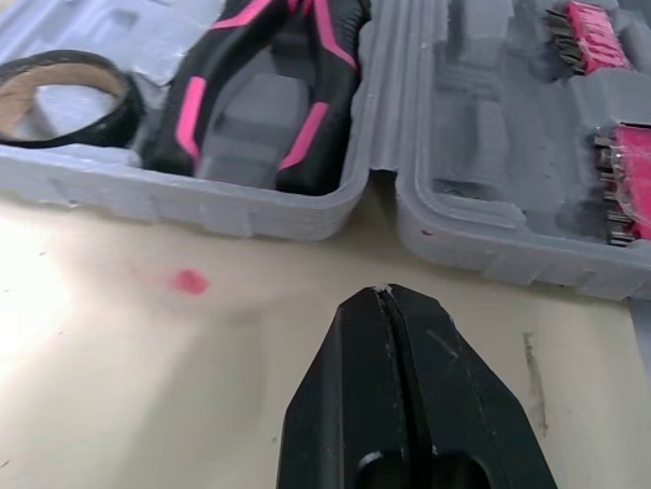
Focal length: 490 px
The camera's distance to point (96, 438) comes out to 104mm.
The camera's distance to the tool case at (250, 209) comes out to 122mm.
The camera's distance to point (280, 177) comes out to 128mm.
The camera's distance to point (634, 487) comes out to 108mm.
